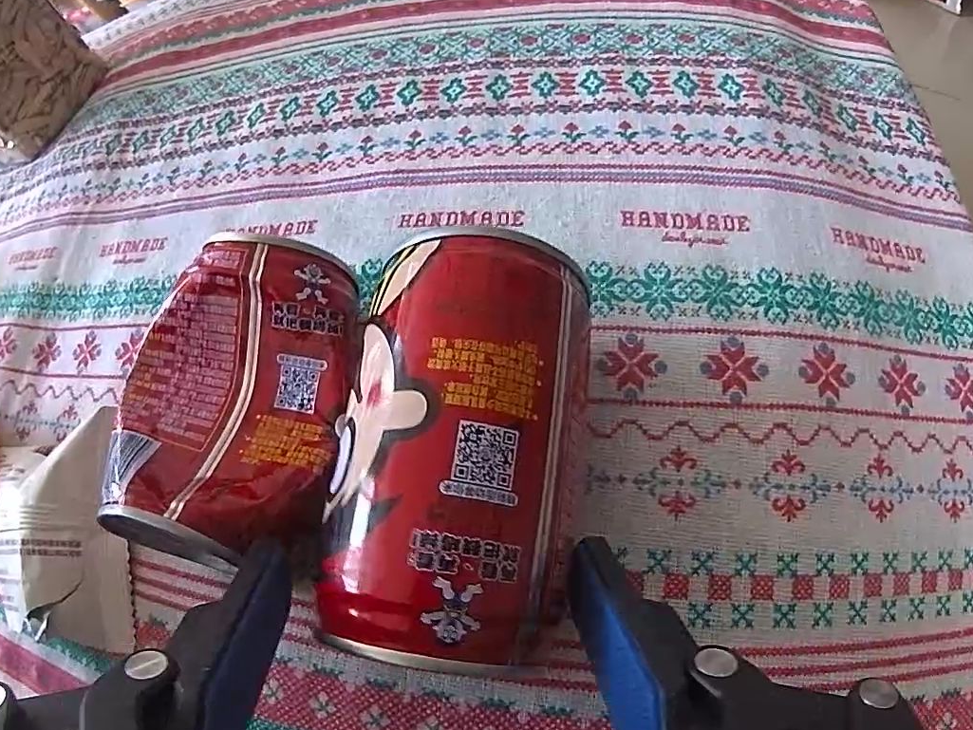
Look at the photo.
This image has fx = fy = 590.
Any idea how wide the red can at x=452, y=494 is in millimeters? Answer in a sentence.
Side to side, the width of the red can at x=452, y=494 is about 47 mm.

